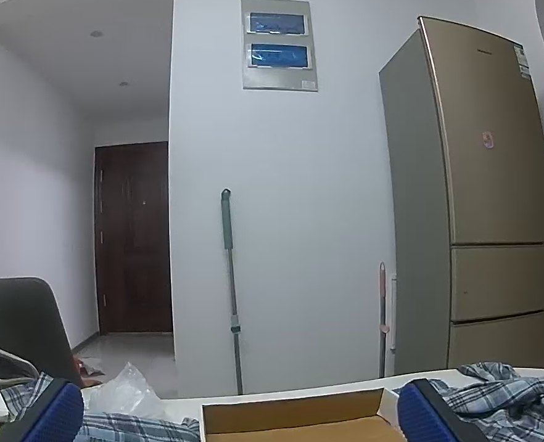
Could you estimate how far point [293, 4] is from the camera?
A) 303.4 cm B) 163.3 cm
B

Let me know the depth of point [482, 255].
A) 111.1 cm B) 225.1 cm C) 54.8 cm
A

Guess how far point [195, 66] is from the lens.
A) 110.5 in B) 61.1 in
B

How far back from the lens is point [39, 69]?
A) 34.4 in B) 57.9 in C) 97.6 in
C

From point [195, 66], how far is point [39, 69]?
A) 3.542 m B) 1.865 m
B

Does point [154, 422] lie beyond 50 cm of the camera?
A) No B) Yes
A

